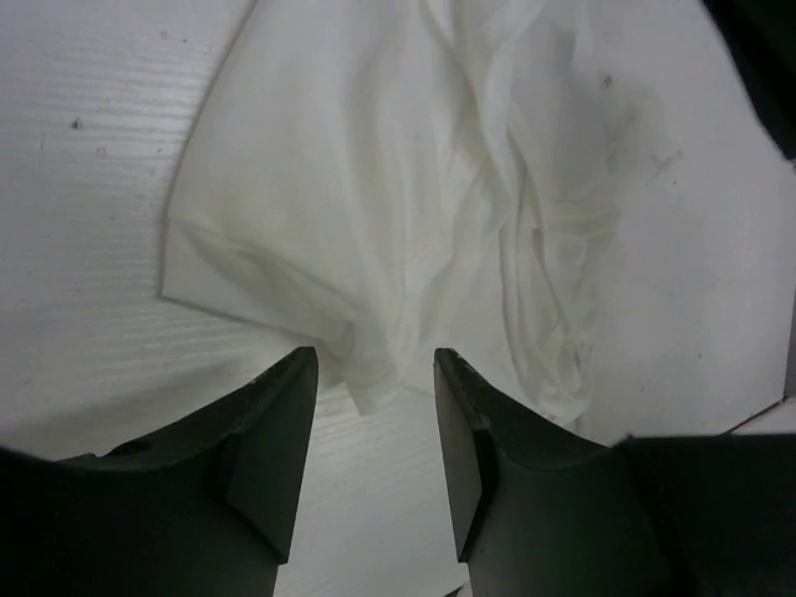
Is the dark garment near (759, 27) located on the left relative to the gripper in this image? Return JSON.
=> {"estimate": false}
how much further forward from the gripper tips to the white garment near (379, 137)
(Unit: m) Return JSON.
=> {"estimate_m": 0.091}
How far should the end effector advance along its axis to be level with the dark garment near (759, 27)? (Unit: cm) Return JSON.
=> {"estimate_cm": 10.0}
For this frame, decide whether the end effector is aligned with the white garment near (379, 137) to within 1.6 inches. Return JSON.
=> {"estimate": true}
